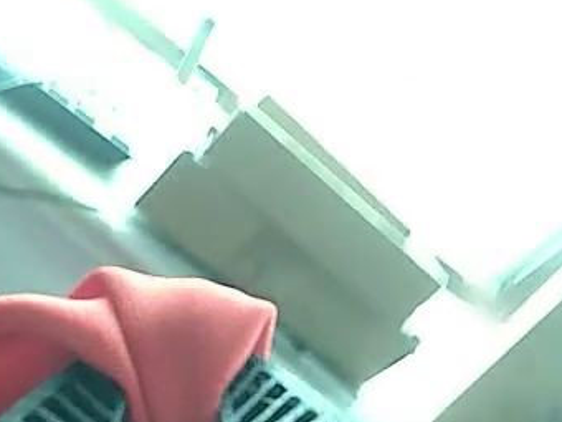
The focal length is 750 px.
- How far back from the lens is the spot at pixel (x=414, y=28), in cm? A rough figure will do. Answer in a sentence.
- Looking through the camera, the spot at pixel (x=414, y=28) is about 104 centimetres away.
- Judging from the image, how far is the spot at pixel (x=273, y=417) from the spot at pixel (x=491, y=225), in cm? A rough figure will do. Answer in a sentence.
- The direct distance between the spot at pixel (x=273, y=417) and the spot at pixel (x=491, y=225) works out to 106 centimetres.
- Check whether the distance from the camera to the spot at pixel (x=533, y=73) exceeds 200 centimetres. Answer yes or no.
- No.
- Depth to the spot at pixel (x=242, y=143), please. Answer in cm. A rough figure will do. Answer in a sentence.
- The estimated depth of the spot at pixel (x=242, y=143) from the camera is 54 centimetres.
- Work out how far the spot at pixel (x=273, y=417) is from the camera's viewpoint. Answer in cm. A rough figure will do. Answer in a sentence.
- The estimated depth of the spot at pixel (x=273, y=417) from the camera is 11 centimetres.
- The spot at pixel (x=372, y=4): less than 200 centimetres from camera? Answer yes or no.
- Yes.
